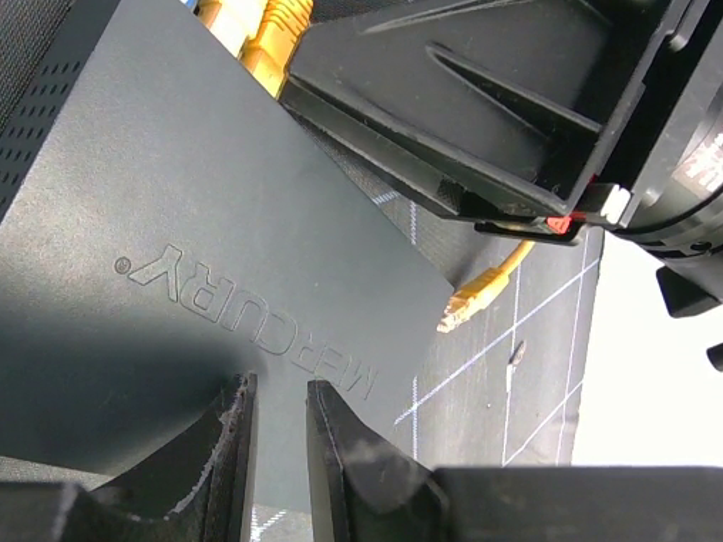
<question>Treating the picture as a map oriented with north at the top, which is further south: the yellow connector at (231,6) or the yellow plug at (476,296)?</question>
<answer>The yellow plug</answer>
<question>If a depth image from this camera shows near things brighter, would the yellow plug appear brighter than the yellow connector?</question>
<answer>No</answer>
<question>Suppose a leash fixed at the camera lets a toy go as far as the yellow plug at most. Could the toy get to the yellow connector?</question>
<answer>Yes</answer>
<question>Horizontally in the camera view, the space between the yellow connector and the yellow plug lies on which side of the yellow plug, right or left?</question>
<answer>Left</answer>
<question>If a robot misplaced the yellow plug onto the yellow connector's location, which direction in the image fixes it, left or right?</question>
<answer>Right</answer>
